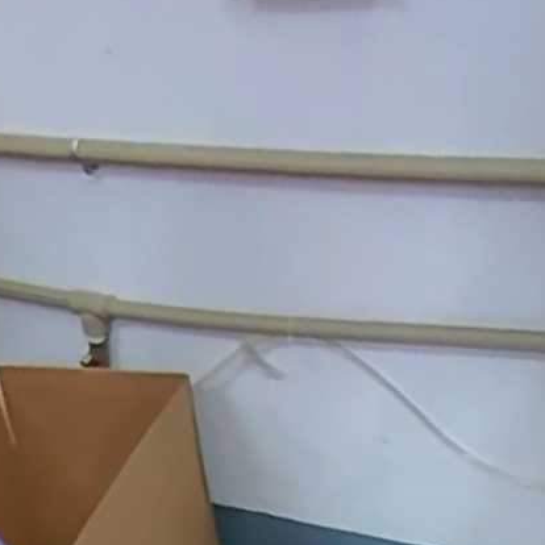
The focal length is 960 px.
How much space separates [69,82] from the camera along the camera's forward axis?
1.234 meters

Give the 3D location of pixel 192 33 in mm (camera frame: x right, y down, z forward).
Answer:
(-94, -283, 1132)

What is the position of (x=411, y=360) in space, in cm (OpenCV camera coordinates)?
(17.0, 10.7, 117.0)

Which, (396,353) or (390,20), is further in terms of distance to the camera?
(396,353)

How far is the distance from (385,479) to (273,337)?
242 millimetres

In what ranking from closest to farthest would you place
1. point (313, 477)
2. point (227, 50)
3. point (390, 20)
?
1. point (390, 20)
2. point (227, 50)
3. point (313, 477)

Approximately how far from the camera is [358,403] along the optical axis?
1230 mm

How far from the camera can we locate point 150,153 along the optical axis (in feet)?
4.049

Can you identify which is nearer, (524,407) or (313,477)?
(524,407)

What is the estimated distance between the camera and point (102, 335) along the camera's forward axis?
4.369 feet

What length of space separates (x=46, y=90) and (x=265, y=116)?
30.5 cm

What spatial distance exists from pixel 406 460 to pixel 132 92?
1.919ft

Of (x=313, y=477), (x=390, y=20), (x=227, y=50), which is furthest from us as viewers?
(x=313, y=477)

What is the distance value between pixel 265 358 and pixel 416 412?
0.212 meters

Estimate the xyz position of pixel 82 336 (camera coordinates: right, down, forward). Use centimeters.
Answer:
(-26.2, 8.8, 133.0)

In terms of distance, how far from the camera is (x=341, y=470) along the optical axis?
1290 millimetres

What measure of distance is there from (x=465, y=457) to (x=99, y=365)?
507 millimetres

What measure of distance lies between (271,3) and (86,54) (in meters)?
0.282

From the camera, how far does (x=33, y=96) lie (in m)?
1.260

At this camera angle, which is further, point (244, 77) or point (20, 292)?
point (20, 292)

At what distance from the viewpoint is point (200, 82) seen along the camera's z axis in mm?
1160

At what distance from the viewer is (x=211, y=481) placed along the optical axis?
1.383 m

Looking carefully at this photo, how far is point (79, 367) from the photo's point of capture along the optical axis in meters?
1.316
